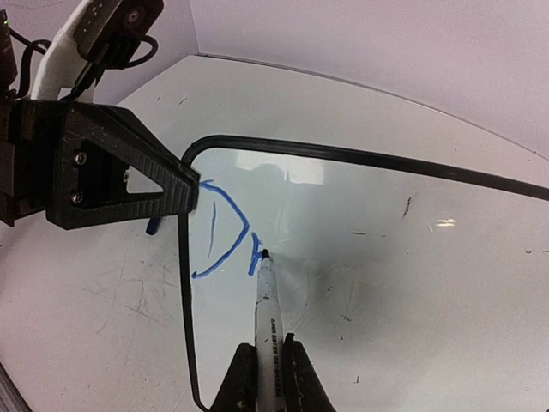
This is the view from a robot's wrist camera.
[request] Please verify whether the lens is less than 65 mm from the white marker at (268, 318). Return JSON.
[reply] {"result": false}
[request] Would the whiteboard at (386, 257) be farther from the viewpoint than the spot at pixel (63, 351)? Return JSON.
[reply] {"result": false}
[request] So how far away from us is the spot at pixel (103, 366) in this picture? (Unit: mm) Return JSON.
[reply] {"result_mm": 239}
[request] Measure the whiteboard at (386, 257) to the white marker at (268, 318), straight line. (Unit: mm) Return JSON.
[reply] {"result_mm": 62}
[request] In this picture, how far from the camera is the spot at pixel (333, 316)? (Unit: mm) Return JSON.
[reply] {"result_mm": 143}
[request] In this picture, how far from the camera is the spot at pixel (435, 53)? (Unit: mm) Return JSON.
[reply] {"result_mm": 428}
